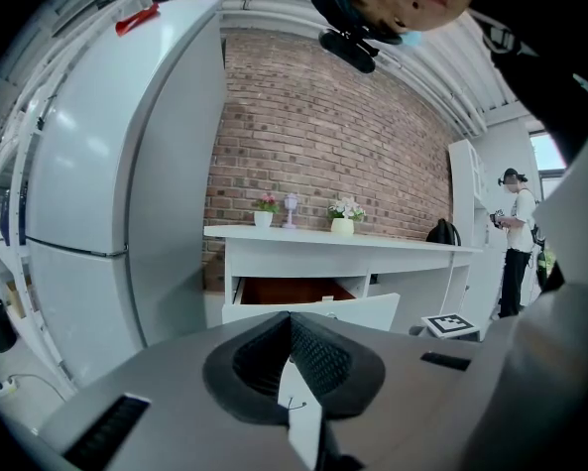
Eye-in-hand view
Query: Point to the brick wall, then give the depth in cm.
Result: (324, 134), 86 cm
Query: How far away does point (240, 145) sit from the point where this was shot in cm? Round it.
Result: 75
